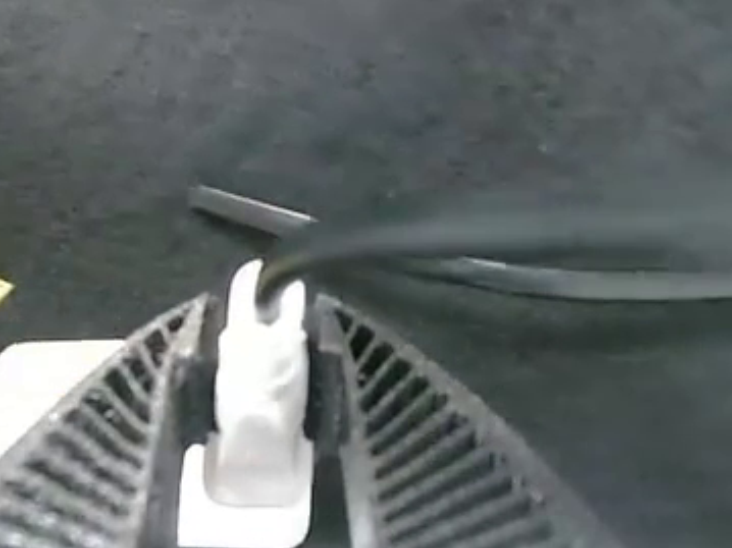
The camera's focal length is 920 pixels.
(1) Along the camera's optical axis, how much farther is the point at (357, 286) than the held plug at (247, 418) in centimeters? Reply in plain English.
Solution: The point at (357, 286) is more remote from the camera than the held plug at (247, 418) by 3.6 cm.
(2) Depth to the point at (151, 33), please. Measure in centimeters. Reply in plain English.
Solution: The estimated depth of the point at (151, 33) from the camera is 17.4 cm.
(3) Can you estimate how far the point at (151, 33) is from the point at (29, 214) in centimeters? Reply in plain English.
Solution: The point at (29, 214) and the point at (151, 33) sit about 4.2 cm from each other.
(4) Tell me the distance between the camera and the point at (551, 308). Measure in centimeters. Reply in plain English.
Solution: The estimated depth of the point at (551, 308) from the camera is 15.2 cm.
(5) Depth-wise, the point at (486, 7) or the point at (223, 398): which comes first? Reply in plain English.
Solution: Looking at the point at (486, 7) and the point at (223, 398), what sits nearer the lens is the point at (223, 398).
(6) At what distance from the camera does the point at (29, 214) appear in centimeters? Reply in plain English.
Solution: Along the camera's viewing axis, the point at (29, 214) is 17.1 cm out.
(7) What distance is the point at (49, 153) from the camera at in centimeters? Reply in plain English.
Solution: In camera coordinates, the point at (49, 153) has a depth of 17.3 cm.
